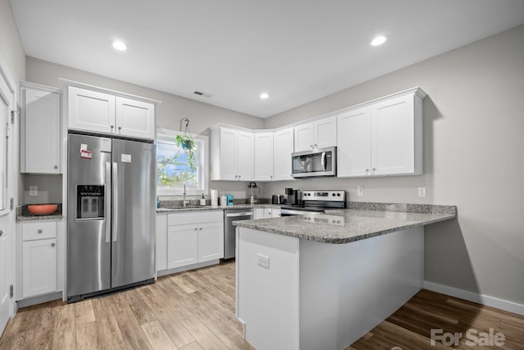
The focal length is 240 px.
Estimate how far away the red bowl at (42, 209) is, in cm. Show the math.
Edges: (27, 210), (58, 209)
Physical size ≈ 32.7 cm
Size in pixels = √((58 − 27)² + (210 − 209)²) = 31 px
Distance from the camera = focal length × physical size ÷ size in pixels = 240 × 32.7 ÷ 31 = 253.2 cm
